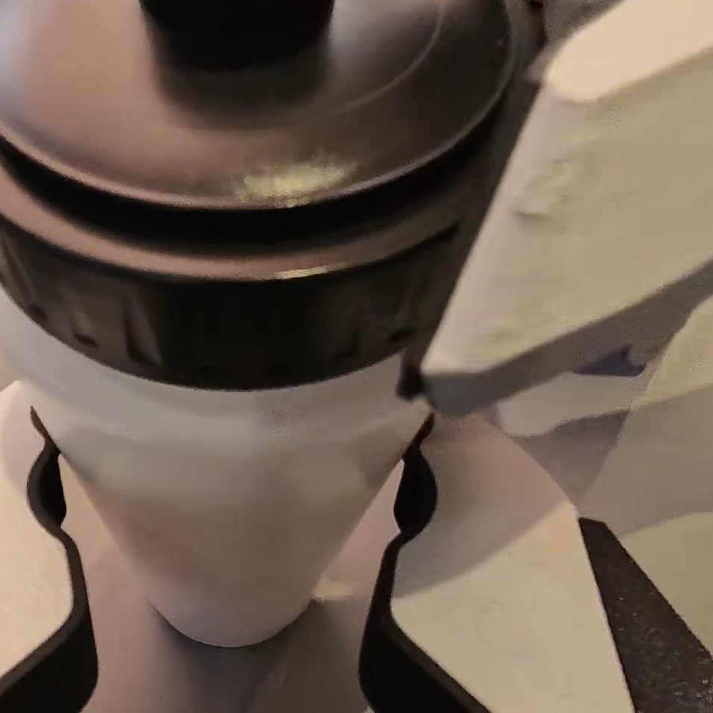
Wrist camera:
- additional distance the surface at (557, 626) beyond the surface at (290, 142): 1.0 inches
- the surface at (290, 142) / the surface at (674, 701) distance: 2.8 inches
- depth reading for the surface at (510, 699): 2.6 inches
